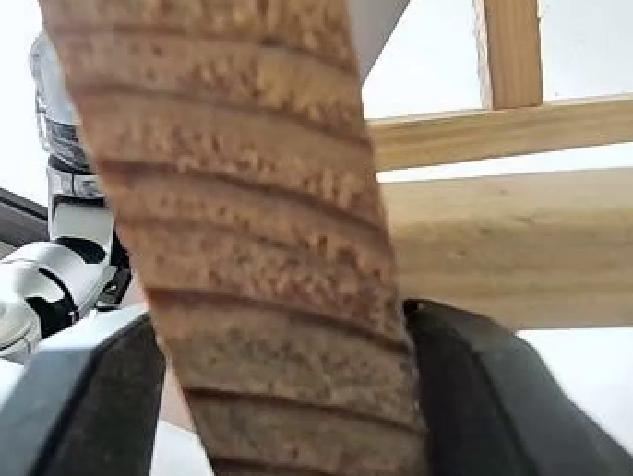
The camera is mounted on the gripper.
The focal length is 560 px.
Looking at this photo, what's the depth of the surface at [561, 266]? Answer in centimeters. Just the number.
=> 10.7
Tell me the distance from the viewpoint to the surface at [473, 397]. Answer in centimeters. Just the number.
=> 7.0
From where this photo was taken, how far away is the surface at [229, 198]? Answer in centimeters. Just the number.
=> 8.3
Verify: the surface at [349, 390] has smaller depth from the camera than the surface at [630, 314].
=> Yes
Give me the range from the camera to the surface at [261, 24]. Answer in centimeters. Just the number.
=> 8.0
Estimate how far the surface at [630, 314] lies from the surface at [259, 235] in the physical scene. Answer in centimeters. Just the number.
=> 7.6
